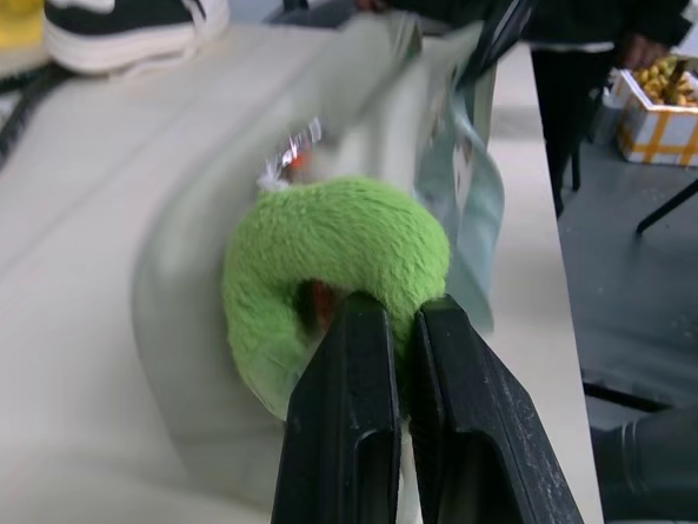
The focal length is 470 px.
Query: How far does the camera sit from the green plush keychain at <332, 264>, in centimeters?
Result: 8.9 centimeters.
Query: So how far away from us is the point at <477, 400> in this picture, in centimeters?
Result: 6.3 centimeters.
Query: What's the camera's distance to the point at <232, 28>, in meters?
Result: 0.705 meters.
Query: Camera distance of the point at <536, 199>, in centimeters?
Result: 38.2 centimeters.
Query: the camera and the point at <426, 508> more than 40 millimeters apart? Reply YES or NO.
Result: YES.
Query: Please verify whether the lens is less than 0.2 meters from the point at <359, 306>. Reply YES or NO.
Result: YES.
